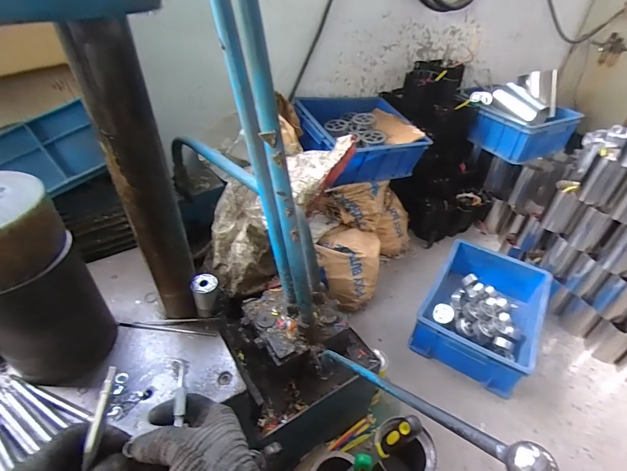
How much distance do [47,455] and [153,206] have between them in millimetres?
271

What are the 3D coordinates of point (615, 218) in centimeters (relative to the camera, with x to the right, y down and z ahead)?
(79.1, -4.4, 93.7)

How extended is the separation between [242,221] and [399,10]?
958mm

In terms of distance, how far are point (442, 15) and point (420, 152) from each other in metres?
0.555

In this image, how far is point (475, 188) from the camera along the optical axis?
1443 millimetres

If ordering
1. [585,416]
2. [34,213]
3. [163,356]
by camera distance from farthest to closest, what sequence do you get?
[585,416], [163,356], [34,213]

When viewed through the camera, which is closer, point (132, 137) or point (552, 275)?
point (132, 137)

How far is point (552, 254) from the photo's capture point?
1.116 m

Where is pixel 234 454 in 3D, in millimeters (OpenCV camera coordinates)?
(-69, 191, 313)

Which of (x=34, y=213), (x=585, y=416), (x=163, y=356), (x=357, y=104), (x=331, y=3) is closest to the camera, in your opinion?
(x=34, y=213)

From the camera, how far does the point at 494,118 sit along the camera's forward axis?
1.278m

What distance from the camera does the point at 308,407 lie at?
662mm

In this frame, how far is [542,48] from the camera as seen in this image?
1.791 meters

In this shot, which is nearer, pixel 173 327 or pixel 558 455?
pixel 173 327

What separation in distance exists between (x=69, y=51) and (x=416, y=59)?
130.7 centimetres

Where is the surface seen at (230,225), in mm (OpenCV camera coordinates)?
(-179, -22, 775)

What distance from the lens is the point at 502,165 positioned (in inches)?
53.71

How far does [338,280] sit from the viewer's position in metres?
1.070

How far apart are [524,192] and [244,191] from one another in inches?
42.47

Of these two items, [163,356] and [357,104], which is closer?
[163,356]

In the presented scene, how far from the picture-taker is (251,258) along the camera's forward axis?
0.742 m

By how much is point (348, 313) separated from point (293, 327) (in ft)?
1.552

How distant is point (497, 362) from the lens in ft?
2.897
